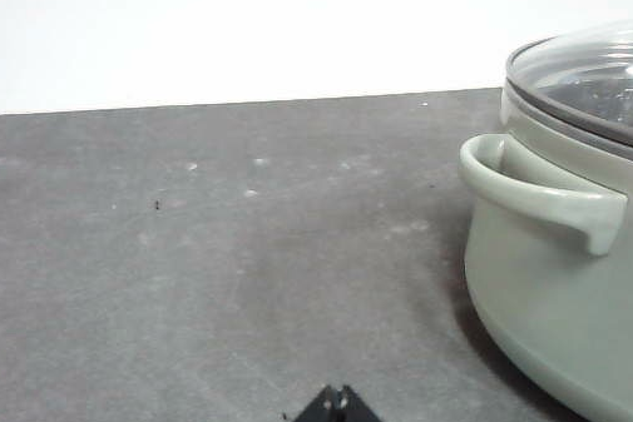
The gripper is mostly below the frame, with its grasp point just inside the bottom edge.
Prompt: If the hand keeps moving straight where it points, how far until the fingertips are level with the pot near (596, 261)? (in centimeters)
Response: 9.0 cm

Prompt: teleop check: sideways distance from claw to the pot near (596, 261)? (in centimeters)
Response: right 9.8 cm

